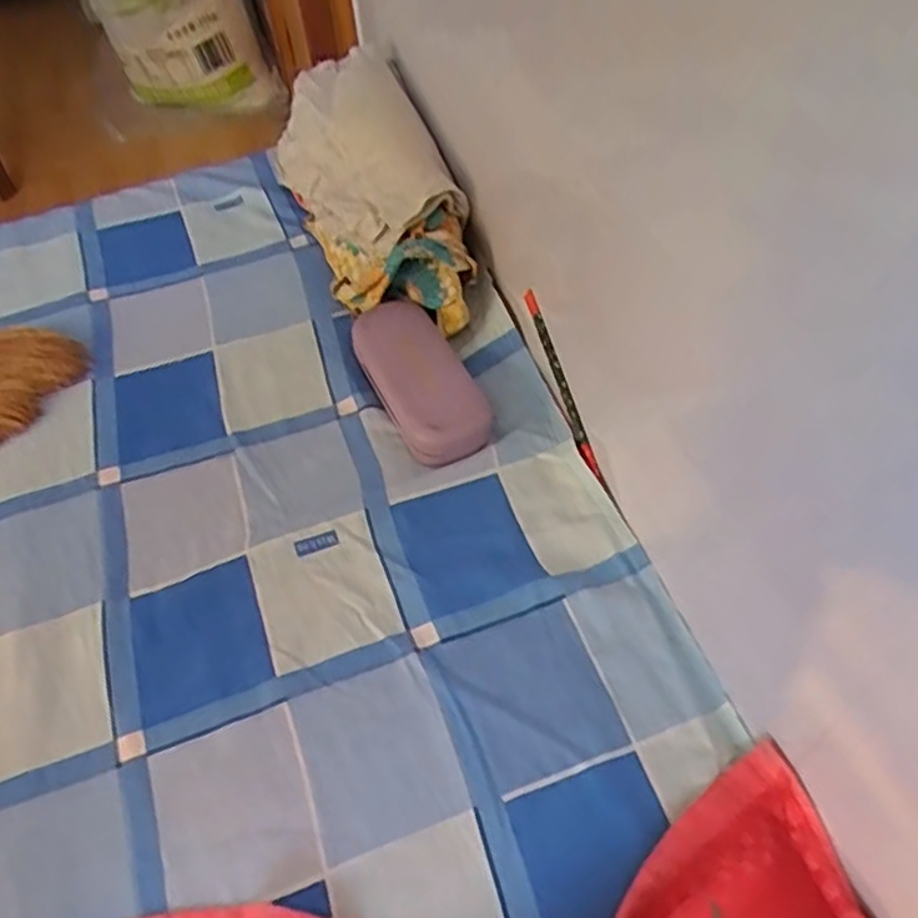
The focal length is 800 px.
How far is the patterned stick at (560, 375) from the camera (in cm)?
61.6
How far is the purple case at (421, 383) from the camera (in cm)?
66.1
